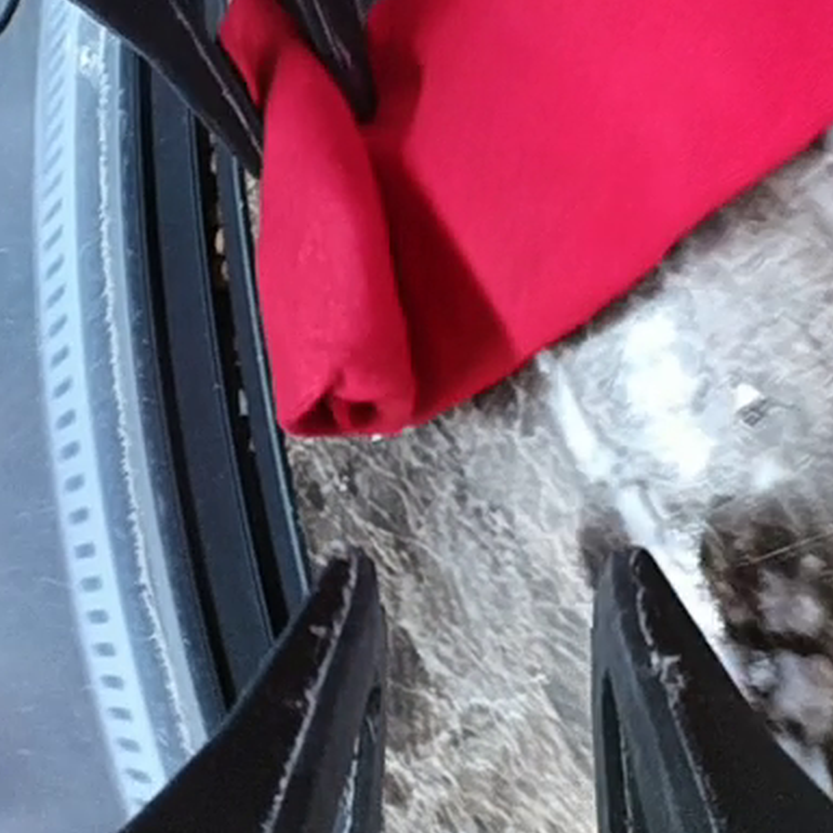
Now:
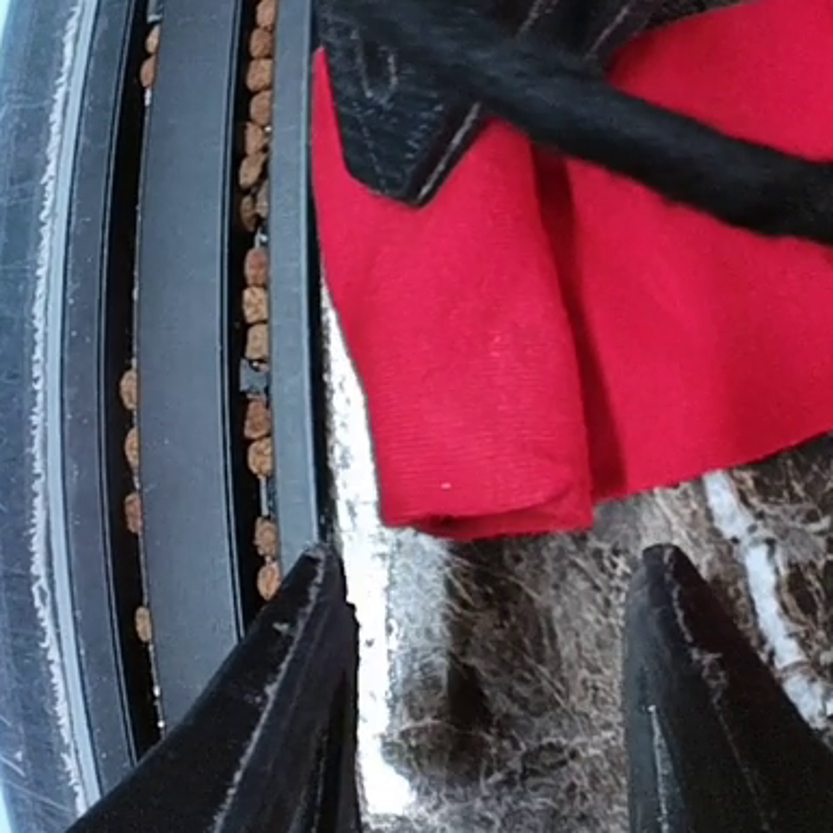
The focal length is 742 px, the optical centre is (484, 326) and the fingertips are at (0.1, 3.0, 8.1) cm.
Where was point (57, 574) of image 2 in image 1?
[158, 580]
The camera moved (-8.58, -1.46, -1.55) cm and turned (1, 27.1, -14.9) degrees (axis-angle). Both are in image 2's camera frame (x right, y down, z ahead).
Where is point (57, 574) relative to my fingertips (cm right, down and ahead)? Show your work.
Match in image 1: (158, 580)
Lens distortion: large, but it has little effect on this depth
Without the rotation = (158, 580) rotated by (-1, -27.1, 14.9) degrees = (-531, 523)
Parallax in x = -531 - 57 = -588 px
Pixels from centre = -531 - 484 = -1015 px
Depth = (focal length * move right - pixels from centre * move ahead) / parallax = (742 * (-8.58) - (-1015) * (-1.55)) / (-588) = (-6366.36 - 1573.25) / (-588) = -7939.61 / (-588) = 13.5 cm
Right of the camera: about -9.2 cm
Down from the camera: about 5.3 cm
Offset = (right, down, depth) - fingertips = (-9.2, 5.3, 13.5) - (0.1, 3.0, 8.1) = (-9.3, 2.3, 5.4) cm
Between the fingers? no
